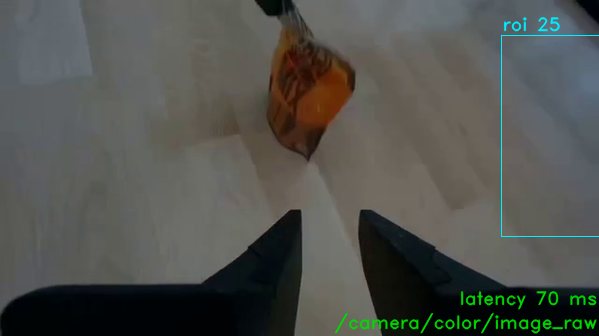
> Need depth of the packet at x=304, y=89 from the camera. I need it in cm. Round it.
Approximately 17 centimetres.
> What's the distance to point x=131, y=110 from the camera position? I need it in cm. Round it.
Approximately 21 centimetres.
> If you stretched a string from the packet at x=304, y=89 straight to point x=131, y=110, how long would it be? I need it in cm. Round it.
Approximately 12 centimetres.
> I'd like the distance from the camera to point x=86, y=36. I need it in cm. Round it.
Approximately 23 centimetres.
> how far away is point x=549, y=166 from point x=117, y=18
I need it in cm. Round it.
Approximately 39 centimetres.
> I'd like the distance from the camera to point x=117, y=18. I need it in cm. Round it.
Approximately 24 centimetres.
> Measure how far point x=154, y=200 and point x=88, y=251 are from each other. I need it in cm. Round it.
Approximately 4 centimetres.
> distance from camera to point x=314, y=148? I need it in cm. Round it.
Approximately 21 centimetres.
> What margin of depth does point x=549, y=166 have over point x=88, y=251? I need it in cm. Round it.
Approximately 11 centimetres.
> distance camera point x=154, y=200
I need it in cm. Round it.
Approximately 19 centimetres.
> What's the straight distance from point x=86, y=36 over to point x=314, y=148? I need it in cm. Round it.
Approximately 19 centimetres.
